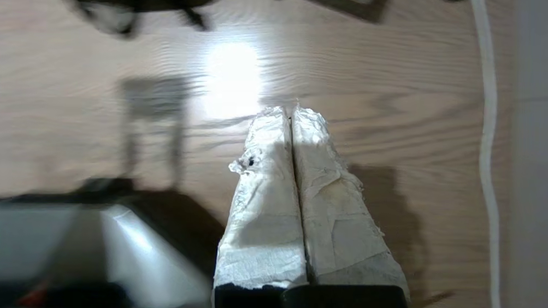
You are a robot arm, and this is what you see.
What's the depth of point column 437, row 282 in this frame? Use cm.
68
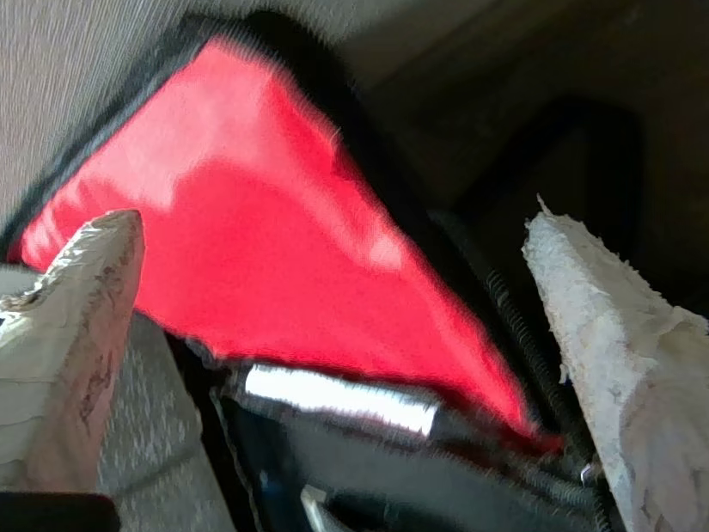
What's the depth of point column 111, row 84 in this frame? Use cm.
21
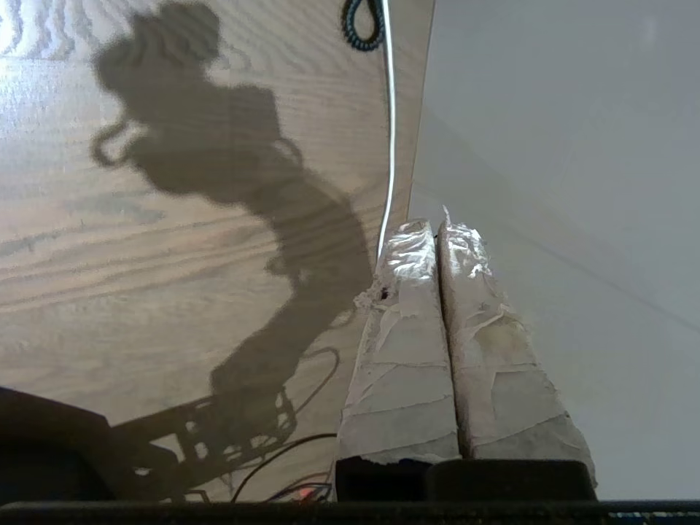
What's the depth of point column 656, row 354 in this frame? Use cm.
43
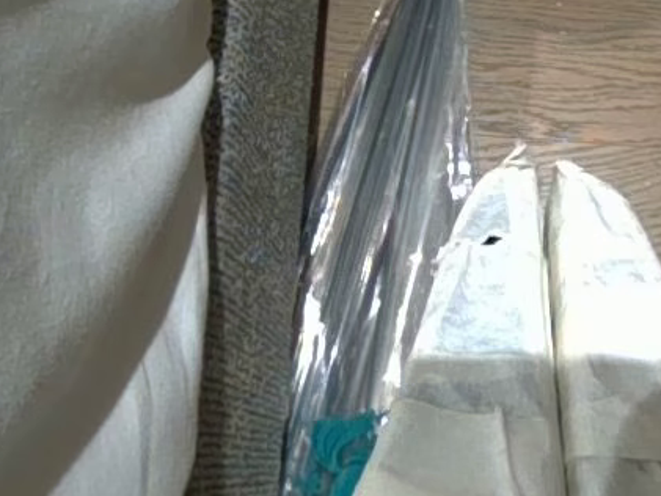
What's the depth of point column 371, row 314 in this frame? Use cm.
63
